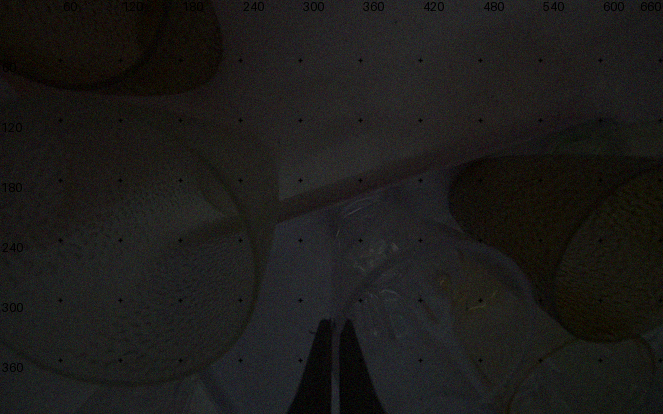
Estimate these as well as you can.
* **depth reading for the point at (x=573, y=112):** 0.174 metres
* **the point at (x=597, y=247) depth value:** 0.132 metres
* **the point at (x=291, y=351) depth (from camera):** 0.213 metres
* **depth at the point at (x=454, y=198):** 0.171 metres
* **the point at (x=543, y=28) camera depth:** 0.156 metres
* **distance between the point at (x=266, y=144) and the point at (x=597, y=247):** 0.208 metres
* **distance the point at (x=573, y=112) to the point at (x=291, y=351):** 0.293 metres
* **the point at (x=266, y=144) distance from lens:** 0.162 metres
